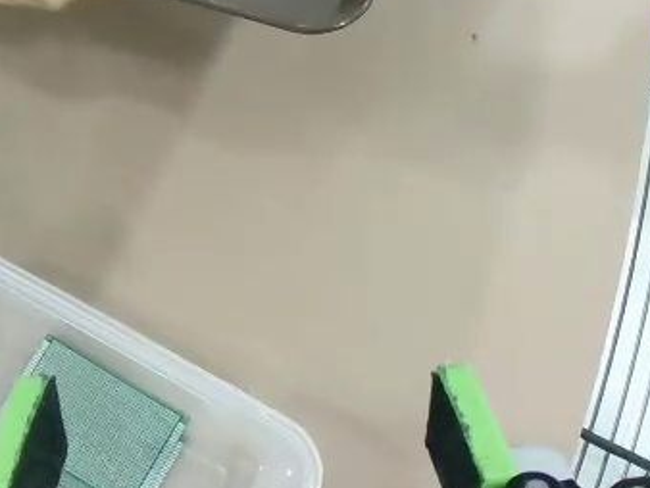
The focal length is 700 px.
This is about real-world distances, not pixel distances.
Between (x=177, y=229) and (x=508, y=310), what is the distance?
0.866 ft

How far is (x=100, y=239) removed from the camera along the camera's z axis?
49.9 cm

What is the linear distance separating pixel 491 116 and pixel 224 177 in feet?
0.769

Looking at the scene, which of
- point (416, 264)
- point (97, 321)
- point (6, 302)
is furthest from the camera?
point (416, 264)

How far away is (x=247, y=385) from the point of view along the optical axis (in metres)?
0.490

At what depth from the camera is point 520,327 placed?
1.754 ft

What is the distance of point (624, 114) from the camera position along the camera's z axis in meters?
0.604

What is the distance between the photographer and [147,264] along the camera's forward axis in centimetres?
50.1

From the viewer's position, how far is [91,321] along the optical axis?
0.391 metres

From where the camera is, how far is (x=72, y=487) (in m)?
0.448

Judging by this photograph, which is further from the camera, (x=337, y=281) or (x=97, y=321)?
(x=337, y=281)

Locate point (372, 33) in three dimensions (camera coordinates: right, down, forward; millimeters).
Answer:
(43, -181, 580)

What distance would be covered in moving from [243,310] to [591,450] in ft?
1.257

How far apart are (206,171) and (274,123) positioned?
6.8 centimetres

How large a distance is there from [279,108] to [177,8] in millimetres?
128

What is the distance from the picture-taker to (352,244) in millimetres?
529

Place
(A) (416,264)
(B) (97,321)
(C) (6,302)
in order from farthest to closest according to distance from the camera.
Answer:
1. (A) (416,264)
2. (C) (6,302)
3. (B) (97,321)

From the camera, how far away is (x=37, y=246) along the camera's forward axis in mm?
490

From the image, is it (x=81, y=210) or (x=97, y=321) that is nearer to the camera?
(x=97, y=321)

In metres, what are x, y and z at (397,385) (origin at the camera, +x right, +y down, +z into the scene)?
(0.054, 0.105, 0.507)

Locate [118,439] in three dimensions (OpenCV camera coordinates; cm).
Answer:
(-14.2, 14.0, 46.1)

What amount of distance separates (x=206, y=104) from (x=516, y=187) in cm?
26.4

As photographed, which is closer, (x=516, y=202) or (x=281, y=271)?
(x=281, y=271)
